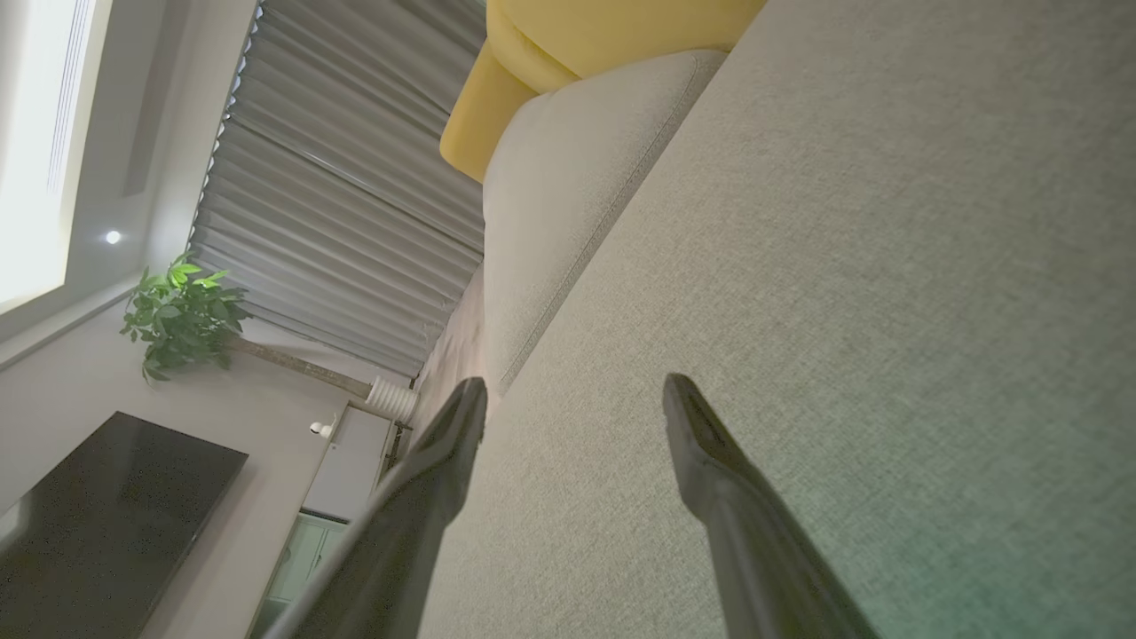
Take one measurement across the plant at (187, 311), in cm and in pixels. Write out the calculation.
Physical span: about 77.1 cm
Endpoints: (159, 379), (204, 271)
Apparent span = sqrt((204 - 159)^2 + (379 - 271)^2) = 117 px
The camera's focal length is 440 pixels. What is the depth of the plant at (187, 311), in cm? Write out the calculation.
Distance = focal length * physical span / apparent span = 440 * 77.1 / 117 = 289.9 cm
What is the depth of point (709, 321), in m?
0.21
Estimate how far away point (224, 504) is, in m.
2.39
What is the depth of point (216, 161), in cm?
313.3
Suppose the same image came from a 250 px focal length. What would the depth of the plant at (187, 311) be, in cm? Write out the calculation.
Distance = focal length * physical span / apparent span = 250 * 77.1 / 117 = 164.7 cm
